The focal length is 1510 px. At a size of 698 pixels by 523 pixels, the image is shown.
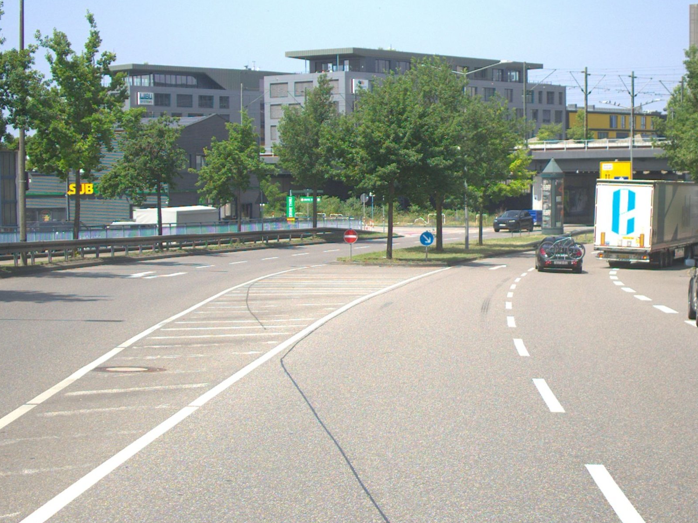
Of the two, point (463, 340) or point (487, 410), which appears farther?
point (463, 340)

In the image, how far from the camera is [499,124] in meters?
75.6

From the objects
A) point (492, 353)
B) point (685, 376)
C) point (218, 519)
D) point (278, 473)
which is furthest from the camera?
point (492, 353)

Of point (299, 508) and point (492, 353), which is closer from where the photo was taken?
point (299, 508)

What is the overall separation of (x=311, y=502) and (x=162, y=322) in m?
15.6

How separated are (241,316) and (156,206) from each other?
175 ft

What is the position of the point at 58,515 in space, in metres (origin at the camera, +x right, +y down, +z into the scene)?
(-1.57, 1.36, 8.16)

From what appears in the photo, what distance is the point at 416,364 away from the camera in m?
17.6

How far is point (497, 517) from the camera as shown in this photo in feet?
26.9

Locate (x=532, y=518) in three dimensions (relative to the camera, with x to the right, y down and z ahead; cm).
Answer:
(102, 142, 834)

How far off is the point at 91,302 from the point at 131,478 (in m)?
20.3

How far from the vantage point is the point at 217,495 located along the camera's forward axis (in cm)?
883

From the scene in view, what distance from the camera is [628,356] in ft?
63.0

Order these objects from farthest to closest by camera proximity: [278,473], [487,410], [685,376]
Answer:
[685,376], [487,410], [278,473]

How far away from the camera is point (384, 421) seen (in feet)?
40.7

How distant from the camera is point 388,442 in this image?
1111cm

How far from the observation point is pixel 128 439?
11169 mm

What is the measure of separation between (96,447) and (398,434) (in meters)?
2.34

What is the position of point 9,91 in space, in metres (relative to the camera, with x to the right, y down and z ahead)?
(-9.22, -4.58, 41.11)

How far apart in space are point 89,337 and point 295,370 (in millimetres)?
4918

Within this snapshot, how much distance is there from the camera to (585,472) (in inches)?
381

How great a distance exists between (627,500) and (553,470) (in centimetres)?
109

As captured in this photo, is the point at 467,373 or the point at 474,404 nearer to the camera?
the point at 474,404
